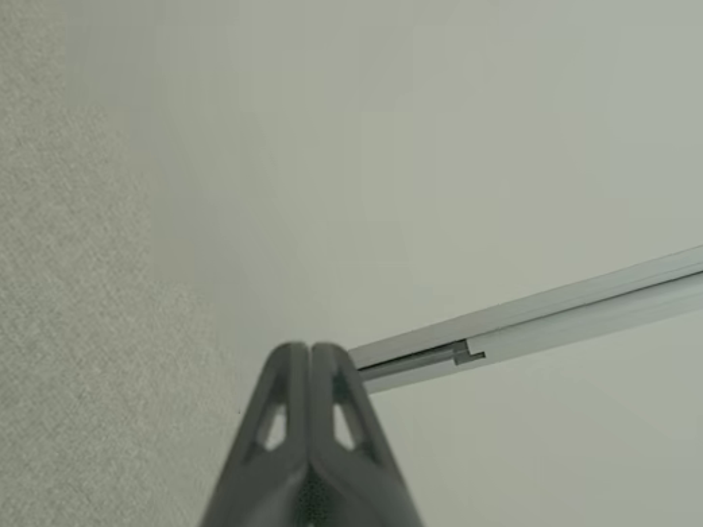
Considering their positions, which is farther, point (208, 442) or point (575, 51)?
point (575, 51)

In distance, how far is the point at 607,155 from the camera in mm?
678

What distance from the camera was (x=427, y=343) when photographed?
0.766 metres

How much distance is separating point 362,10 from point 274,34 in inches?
3.45

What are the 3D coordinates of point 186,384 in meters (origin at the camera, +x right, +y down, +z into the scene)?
(-0.086, 0.064, 0.342)

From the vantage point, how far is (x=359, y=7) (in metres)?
0.648

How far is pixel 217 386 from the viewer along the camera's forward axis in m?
0.377

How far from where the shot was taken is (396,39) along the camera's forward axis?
0.655m

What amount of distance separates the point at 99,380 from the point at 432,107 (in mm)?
488

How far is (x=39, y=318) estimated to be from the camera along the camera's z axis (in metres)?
0.248

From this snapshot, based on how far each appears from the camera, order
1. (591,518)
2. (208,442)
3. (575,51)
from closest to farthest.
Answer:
(208,442), (575,51), (591,518)

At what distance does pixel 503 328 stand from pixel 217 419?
46.6 cm

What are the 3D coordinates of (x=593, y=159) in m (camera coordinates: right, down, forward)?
(0.242, -0.103, 0.679)

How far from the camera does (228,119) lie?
693 mm

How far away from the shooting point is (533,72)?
656 mm

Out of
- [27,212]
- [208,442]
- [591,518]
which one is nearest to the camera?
[27,212]

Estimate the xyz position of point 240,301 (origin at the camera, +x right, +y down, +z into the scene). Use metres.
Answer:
(-0.126, 0.043, 0.758)

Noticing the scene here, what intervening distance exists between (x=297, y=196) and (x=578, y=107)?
0.961ft

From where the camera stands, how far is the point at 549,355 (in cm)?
75.2

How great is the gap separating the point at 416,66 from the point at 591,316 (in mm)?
331

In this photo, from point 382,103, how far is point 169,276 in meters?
0.373

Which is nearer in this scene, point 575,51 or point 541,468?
point 575,51

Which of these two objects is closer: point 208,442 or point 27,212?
point 27,212
